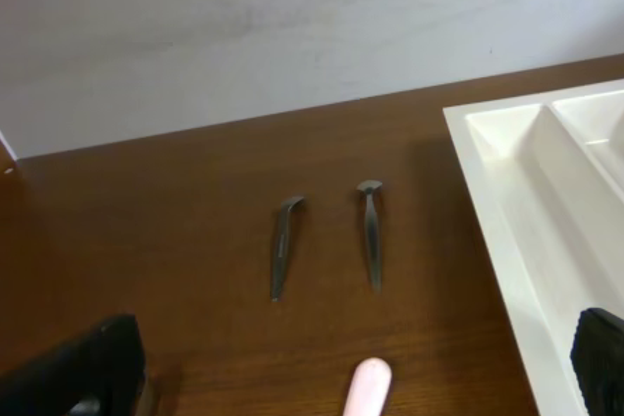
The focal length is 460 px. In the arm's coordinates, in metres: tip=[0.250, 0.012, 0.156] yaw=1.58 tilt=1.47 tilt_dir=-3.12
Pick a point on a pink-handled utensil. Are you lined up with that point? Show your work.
Pink-handled utensil: pixel (370, 384)
Going straight down, the gripper lands: below the picture
Error right in the picture ~ -0.022 m
Error up in the picture ~ 0.091 m
Picture right, in the arm's axes = (cos(yaw), sin(yaw)) = (cos(1.58), sin(1.58)) = (-0.009, 1.000)
Picture up, in the arm's axes = (-sin(yaw), cos(yaw)) = (-1.000, -0.009)
Move = error right * picture right + error up * picture up = -0.022 * (-0.009, 1.000) + 0.091 * (-1.000, -0.009) = (-0.091, -0.023) m
Target = tip + move = (0.250, 0.012) + (-0.091, -0.023) = (0.159, -0.011) m
Distance to move = sqrt((-0.091)**2 + (-0.023)**2) = 0.094 m
Lined up (within 0.02 m)? 0.094 >= 0.02, so no
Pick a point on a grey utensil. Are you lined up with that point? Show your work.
Grey utensil: pixel (370, 186)
Going straight down, the gripper lands: below the picture
Error right in the picture ~ -0.019 m
Error up in the picture ~ 0.296 m
Picture right, in the arm's axes = (cos(yaw), sin(yaw)) = (cos(1.58), sin(1.58)) = (-0.009, 1.000)
Picture up, in the arm's axes = (-sin(yaw), cos(yaw)) = (-1.000, -0.009)
Move = error right * picture right + error up * picture up = -0.019 * (-0.009, 1.000) + 0.296 * (-1.000, -0.009) = (-0.296, -0.022) m
Target = tip + move = (0.250, 0.012) + (-0.296, -0.022) = (-0.046, -0.010) m
Distance to move = sqrt((-0.296)**2 + (-0.022)**2) = 0.297 m
Lined up (within 0.02 m)? 0.297 >= 0.02, so no
